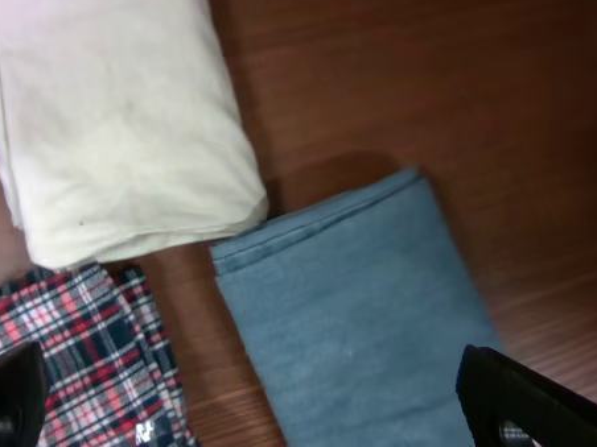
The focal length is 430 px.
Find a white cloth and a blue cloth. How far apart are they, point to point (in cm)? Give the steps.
White cloth: pixel (127, 169), depth ~ 30.2 cm
Blue cloth: pixel (355, 306), depth ~ 30.2 cm
Offset across the image ~ 18.8 cm
Depth offset = 30.2 - 30.2 = 0.0 cm
Total distance = sqrt(offset across the image**2 + depth offset**2) = sqrt(18.8**2 + 0.0**2) = 18.8 cm
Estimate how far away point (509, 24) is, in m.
0.376
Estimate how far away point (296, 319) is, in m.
0.300
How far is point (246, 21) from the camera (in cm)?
35.8
